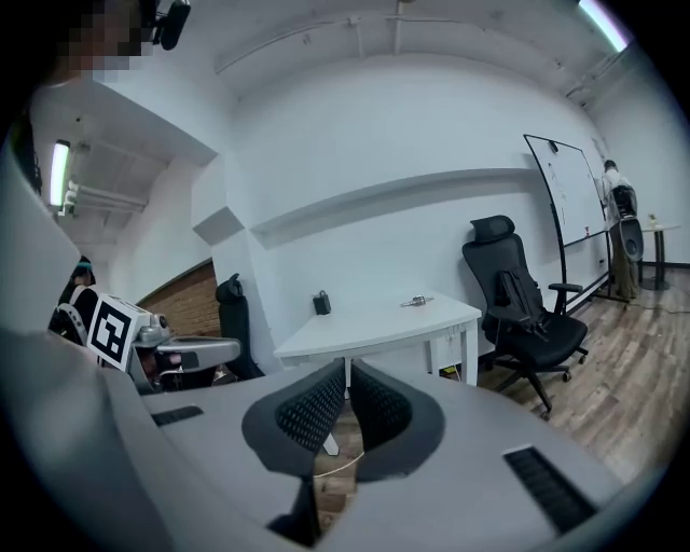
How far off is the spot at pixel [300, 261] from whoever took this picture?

1247 mm

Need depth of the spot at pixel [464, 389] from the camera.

55 mm

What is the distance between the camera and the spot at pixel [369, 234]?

1161 mm

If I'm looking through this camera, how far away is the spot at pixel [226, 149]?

957 mm

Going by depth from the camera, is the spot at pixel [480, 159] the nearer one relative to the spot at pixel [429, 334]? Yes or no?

No

